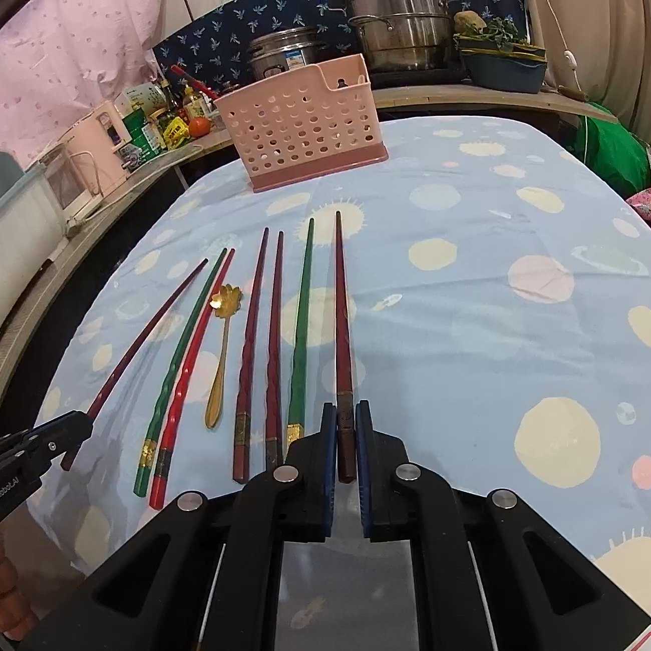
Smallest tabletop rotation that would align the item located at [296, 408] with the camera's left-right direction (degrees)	85
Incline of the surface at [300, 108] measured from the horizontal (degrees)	89
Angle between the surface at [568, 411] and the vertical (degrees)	90
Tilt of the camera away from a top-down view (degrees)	43
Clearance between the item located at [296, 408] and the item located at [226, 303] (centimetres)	4.5
